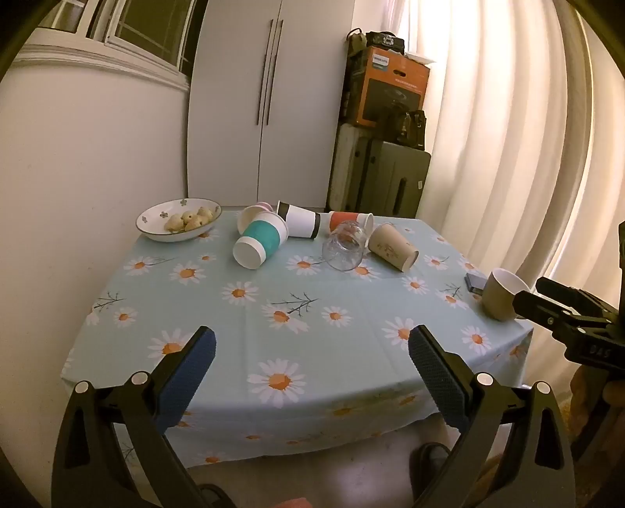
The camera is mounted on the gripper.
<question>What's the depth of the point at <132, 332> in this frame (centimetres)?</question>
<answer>Its depth is about 24.1 cm.</answer>
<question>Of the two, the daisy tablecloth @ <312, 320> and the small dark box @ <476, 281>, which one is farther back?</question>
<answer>The small dark box is further away.</answer>
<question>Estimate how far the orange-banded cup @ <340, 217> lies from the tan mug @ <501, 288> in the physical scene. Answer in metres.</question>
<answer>Close to 0.353 m.</answer>
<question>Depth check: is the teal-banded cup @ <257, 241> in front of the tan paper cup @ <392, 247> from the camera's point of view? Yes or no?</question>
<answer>Yes</answer>
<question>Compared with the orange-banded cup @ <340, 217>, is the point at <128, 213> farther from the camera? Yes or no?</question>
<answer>Yes</answer>
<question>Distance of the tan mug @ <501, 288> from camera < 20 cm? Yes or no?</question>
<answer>No</answer>
